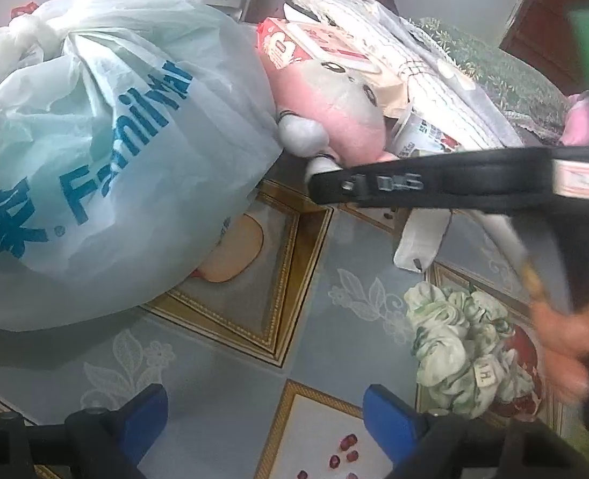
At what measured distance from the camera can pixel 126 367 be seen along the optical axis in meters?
0.155

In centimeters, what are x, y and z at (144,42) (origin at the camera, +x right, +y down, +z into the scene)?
(-7.0, -9.9, 17.0)

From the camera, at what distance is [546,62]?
2.147 m

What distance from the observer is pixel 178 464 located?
134 mm

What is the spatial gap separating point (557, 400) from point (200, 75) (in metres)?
0.306

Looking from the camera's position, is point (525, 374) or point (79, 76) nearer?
point (79, 76)

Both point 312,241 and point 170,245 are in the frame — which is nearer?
point 170,245

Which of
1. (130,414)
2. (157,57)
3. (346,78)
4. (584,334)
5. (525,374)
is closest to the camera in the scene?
(130,414)

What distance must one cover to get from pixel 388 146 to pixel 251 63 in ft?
0.449

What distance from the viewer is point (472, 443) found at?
0.081 m

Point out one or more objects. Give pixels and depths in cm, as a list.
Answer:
- plastic bag [73, 161]: 12.8 cm
- plush toy [343, 113]: 26.6 cm

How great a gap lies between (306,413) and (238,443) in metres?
0.035

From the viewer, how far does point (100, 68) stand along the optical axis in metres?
0.144

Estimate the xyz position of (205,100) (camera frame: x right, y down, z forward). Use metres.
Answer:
(-0.041, -0.067, 0.180)

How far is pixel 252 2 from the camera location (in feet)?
4.967

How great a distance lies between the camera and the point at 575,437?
0.207 meters

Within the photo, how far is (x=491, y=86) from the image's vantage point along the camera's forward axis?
21.46 inches

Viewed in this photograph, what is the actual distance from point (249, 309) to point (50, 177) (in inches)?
4.53
